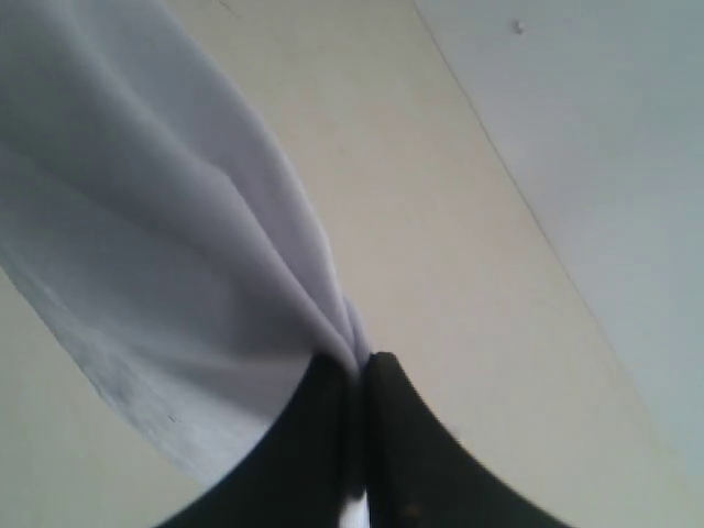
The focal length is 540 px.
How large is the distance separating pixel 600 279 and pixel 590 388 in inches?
5.54

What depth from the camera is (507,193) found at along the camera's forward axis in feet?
2.499

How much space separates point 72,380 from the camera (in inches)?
16.03

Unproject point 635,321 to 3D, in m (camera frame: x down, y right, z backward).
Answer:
(0.099, 0.356, -0.684)

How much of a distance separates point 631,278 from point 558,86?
25.5 cm

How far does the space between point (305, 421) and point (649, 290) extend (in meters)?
0.678

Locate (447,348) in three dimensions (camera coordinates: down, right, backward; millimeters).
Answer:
(114, 105, -587)

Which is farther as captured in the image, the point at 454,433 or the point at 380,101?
the point at 380,101

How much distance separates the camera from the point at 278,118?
61.4cm

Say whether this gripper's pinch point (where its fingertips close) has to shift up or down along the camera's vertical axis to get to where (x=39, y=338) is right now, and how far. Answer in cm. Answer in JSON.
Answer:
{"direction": "down", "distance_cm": 3.8}

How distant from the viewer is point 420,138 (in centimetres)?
72.2

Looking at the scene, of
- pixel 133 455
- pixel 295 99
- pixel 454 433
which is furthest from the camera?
pixel 295 99

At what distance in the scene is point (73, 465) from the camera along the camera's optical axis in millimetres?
384

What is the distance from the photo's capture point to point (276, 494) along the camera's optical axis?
6.7 centimetres

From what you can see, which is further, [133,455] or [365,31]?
[365,31]

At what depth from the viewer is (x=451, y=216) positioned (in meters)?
0.686

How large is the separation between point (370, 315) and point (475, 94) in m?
0.411

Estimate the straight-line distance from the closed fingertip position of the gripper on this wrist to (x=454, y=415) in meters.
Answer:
0.468

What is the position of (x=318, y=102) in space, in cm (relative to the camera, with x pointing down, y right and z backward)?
(-16.9, -3.8, -65.7)

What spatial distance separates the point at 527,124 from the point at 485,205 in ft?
0.406

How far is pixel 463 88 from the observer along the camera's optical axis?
809 mm

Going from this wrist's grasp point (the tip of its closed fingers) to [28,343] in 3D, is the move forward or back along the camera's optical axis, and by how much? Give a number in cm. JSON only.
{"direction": "forward", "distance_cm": 28.4}

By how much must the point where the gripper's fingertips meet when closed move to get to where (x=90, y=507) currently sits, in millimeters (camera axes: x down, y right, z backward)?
(149, -181, -258)

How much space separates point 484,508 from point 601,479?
2.133 feet

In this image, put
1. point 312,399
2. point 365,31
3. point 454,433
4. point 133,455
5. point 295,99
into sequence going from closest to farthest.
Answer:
point 312,399 < point 133,455 < point 454,433 < point 295,99 < point 365,31

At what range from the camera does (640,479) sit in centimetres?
63.9

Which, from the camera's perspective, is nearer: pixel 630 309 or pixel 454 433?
pixel 454 433
